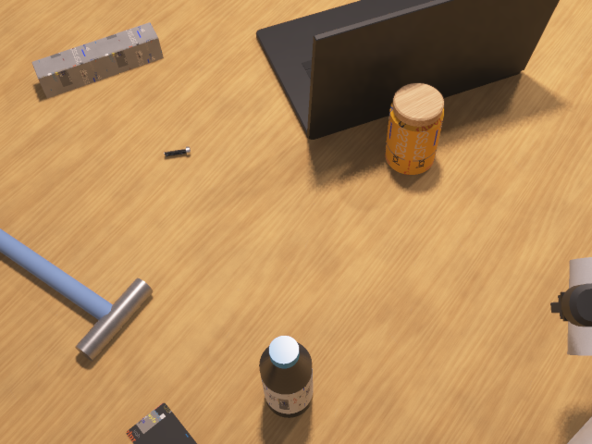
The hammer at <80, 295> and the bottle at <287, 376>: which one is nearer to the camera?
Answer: the bottle
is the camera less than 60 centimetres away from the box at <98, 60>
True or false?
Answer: false
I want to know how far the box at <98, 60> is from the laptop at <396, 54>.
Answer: roughly 45.7 centimetres
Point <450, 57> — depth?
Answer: roughly 97.1 centimetres
